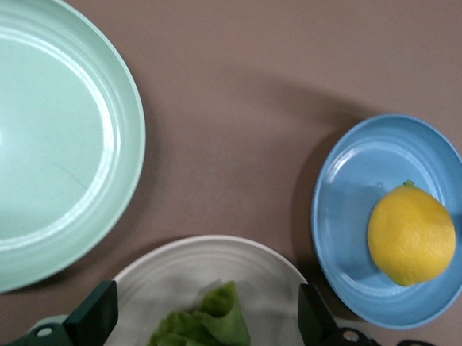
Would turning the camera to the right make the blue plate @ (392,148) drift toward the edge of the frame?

no

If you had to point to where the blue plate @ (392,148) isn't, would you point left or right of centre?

left

